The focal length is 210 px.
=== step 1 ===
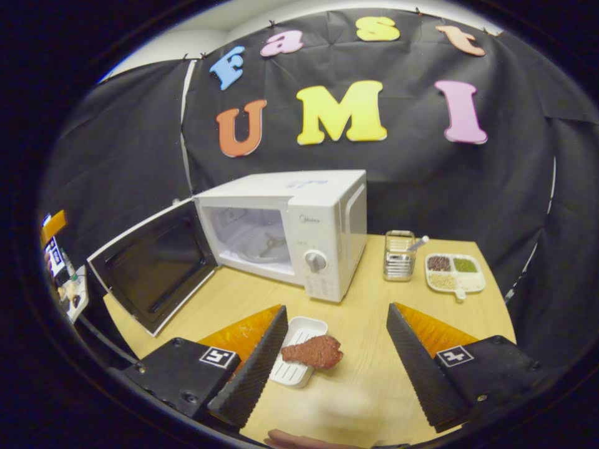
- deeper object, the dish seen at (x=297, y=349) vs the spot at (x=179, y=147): The spot at (x=179, y=147)
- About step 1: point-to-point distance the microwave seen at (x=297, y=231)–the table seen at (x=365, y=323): 239 mm
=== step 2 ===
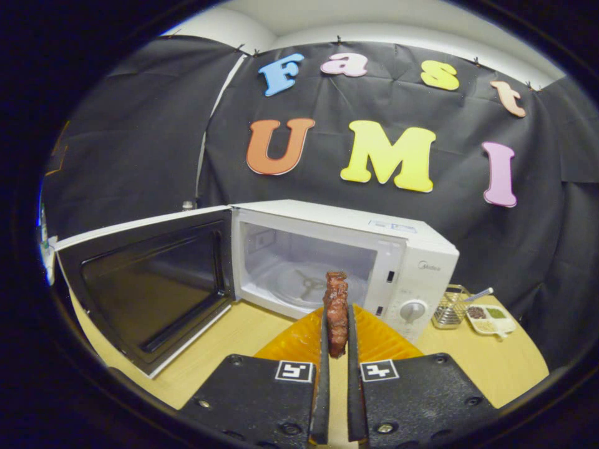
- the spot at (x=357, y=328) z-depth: 95 mm
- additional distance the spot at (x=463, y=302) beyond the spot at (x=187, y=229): 51 mm
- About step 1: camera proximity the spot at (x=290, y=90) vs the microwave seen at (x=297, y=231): The microwave seen at (x=297, y=231)
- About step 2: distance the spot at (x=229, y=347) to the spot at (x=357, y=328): 296 mm
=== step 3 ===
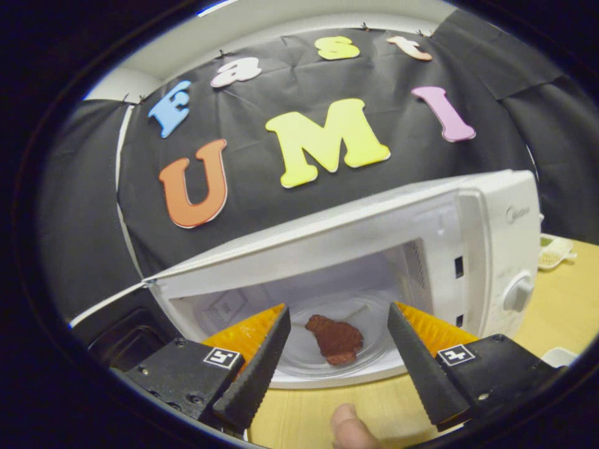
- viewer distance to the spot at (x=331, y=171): 582 mm
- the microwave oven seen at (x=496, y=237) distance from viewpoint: 94 mm
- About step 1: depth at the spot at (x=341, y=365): 241 mm
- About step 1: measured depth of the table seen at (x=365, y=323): 323 mm
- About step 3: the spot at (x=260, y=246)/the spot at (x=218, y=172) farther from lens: The spot at (x=218, y=172)
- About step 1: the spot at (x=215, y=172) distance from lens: 904 mm
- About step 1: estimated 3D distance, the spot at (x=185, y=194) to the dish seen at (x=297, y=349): 987 mm
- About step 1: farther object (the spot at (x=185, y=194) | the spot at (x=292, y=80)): The spot at (x=185, y=194)
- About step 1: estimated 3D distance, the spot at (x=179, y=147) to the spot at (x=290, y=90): 667 mm
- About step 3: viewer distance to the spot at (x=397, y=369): 155 mm
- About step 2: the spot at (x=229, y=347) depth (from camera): 272 mm
